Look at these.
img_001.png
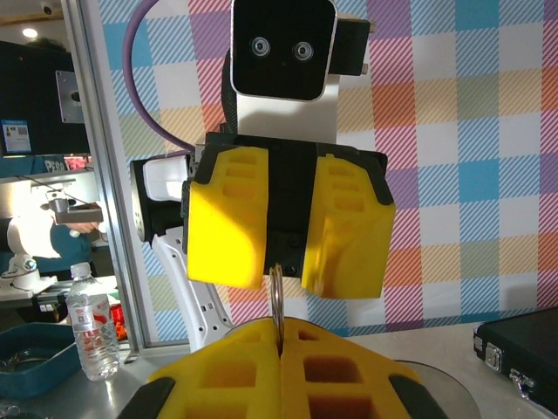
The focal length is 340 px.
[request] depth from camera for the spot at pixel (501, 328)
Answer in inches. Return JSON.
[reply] {"estimate_in": 22.5}
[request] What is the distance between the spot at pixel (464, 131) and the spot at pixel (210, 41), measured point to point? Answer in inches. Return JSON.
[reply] {"estimate_in": 21.7}
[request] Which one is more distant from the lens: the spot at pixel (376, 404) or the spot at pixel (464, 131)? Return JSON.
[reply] {"estimate": "spot at pixel (464, 131)"}
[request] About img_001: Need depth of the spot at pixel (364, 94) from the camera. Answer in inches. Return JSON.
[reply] {"estimate_in": 27.3}
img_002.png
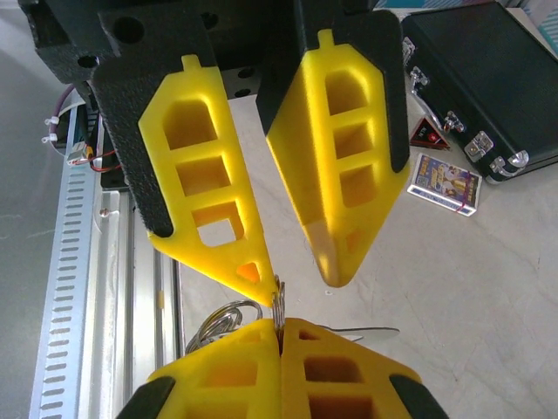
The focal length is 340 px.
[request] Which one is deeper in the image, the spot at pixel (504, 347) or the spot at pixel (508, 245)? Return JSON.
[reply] {"estimate": "spot at pixel (508, 245)"}
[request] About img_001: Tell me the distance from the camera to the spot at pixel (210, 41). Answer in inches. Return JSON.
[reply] {"estimate_in": 26.9}
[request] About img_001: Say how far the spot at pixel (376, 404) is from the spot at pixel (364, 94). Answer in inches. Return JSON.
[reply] {"estimate_in": 27.9}
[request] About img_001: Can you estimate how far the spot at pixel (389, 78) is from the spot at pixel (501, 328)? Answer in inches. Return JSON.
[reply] {"estimate_in": 19.7}
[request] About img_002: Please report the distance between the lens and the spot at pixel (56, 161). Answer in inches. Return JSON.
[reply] {"estimate_in": 16.9}
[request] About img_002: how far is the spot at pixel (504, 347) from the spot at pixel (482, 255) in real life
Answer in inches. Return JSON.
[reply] {"estimate_in": 4.3}
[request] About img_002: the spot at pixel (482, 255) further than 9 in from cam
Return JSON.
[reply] {"estimate": true}
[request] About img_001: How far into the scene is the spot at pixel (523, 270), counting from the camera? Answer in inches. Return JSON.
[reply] {"estimate_in": 30.3}
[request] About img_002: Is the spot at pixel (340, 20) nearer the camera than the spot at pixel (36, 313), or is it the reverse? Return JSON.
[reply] {"estimate": "spot at pixel (340, 20)"}
